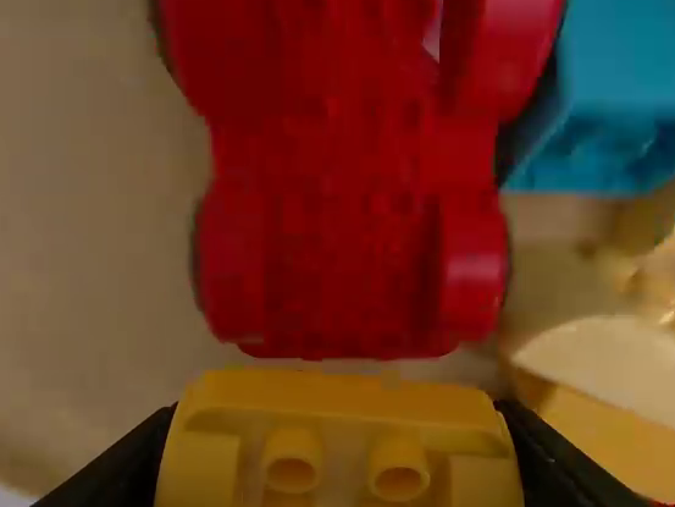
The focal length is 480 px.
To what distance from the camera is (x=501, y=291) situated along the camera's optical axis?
7.9cm

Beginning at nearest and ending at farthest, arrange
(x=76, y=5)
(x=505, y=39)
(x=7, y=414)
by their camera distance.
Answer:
(x=505, y=39)
(x=76, y=5)
(x=7, y=414)

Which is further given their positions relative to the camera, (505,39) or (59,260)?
(59,260)

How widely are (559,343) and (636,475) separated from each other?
0.155ft

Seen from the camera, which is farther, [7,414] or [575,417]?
[7,414]

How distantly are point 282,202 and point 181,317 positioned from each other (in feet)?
0.205

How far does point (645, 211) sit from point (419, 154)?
0.058 metres

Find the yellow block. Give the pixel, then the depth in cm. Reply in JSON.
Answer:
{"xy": [341, 448], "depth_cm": 7.2}

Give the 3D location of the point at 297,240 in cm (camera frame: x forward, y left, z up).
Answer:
(7.9, 0.7, 0.2)

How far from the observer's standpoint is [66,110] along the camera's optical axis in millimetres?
96

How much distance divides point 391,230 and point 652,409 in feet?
0.220

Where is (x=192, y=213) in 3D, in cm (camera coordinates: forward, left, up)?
(10.8, 3.3, 0.9)

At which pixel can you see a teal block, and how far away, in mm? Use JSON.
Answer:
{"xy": [614, 94], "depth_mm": 65}

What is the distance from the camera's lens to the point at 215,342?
5.00 inches

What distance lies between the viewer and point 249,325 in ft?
0.282

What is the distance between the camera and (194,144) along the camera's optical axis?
100 millimetres

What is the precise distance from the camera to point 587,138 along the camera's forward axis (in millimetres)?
73

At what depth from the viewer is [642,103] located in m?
0.066

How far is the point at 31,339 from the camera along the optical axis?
0.410 feet
